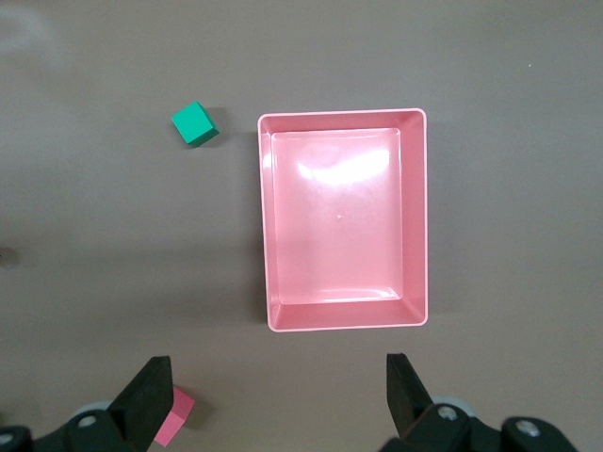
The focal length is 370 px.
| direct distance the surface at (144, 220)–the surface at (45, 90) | 27 cm |
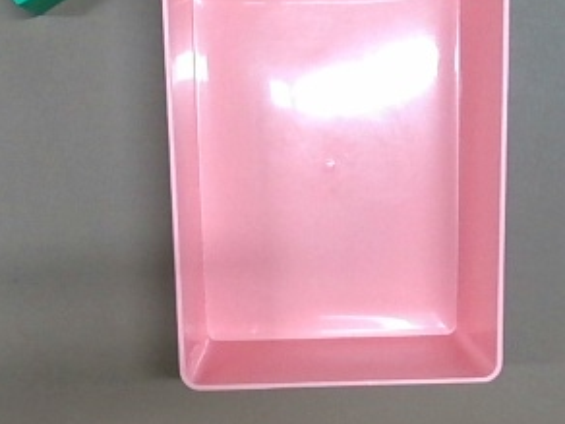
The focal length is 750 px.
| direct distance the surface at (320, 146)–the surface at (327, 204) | 5 cm |
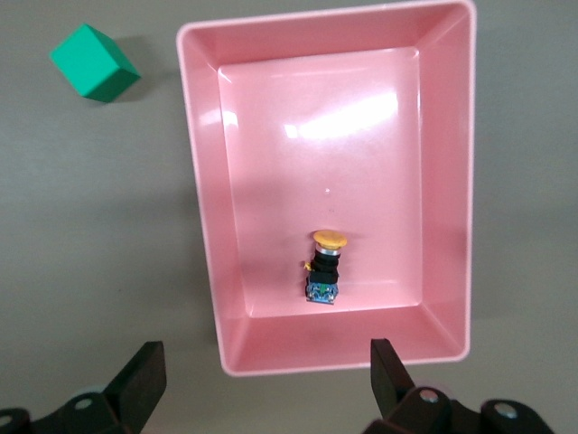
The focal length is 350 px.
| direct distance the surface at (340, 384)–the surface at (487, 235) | 26 cm |
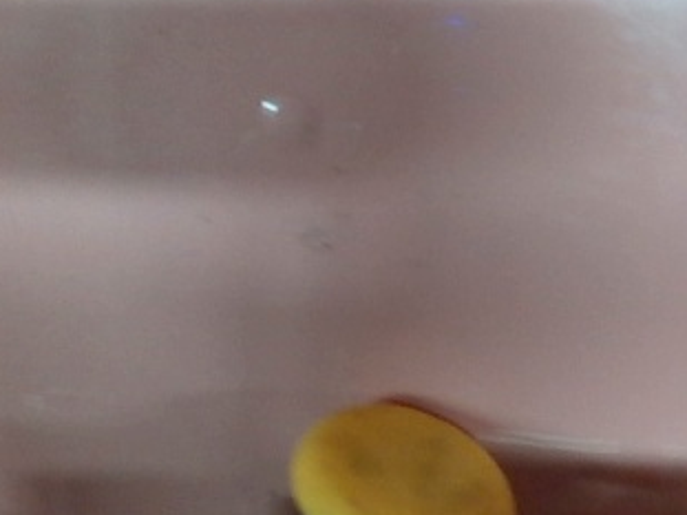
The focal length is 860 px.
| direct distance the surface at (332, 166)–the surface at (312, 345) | 3 cm |
